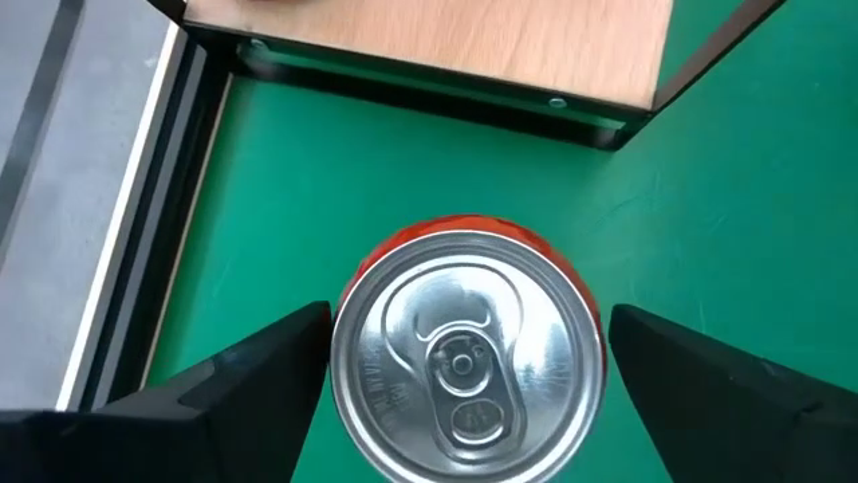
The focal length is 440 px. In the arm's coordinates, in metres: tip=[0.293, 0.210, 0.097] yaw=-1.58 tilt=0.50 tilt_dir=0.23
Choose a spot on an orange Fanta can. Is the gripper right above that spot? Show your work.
Orange Fanta can: at (465, 354)
Going straight down, the gripper lands at: (472, 320)
Error right in the image ≈ -0.001 m
Error up in the image ≈ -0.005 m
Image right, in the arm's axes = (cos(yaw), sin(yaw)) = (cos(-1.58), sin(-1.58)) = (-0.009, -1.000)
Image up, in the arm's axes = (-sin(yaw), cos(yaw)) = (1.000, -0.009)
Move = error right * image right + error up * image up = -0.001 * (-0.009, -1.000) + (-0.005) * (1.000, -0.009) = (-0.005, 0.001) m
New position = tip + move = (0.293, 0.210) + (-0.005, 0.001) = (0.288, 0.211) m
Distance to move = sqrt((-0.005)^2 + 0.001^2) = 0.005 m
Lined up (within 0.02 m)? 0.005 < 0.02, so yes
